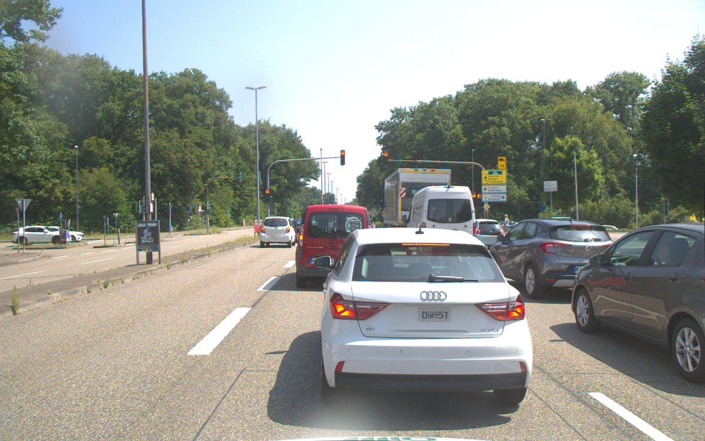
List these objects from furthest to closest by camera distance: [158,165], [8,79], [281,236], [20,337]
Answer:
1. [158,165]
2. [8,79]
3. [281,236]
4. [20,337]

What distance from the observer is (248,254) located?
2449cm

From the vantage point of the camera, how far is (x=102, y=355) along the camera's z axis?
656 centimetres

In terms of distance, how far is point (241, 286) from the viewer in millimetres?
13164

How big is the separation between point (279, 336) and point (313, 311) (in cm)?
211

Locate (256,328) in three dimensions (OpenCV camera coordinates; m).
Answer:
(-1.42, 1.49, 8.30)

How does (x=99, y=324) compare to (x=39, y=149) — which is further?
(x=39, y=149)

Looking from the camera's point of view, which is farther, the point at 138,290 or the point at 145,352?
the point at 138,290

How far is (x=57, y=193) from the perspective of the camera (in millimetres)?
72743

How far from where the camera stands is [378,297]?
176 inches

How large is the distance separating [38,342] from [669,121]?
24.0m

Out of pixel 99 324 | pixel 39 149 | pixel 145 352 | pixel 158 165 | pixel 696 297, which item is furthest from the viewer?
pixel 158 165

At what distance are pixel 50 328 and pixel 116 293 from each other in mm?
3687

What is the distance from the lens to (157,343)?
7145 millimetres

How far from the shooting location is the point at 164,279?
48.2 ft

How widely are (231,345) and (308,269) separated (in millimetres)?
5446

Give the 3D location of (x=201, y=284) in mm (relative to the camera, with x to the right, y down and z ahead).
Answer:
(-3575, 1463, 13494)

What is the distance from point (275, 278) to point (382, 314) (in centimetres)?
1081

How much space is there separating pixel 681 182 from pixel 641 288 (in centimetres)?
2159

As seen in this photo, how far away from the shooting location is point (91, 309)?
9.71m

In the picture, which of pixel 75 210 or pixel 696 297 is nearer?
pixel 696 297

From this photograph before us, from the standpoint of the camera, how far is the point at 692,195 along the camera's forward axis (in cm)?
2458

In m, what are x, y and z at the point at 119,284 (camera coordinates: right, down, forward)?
(-5.26, 1.42, 13.05)
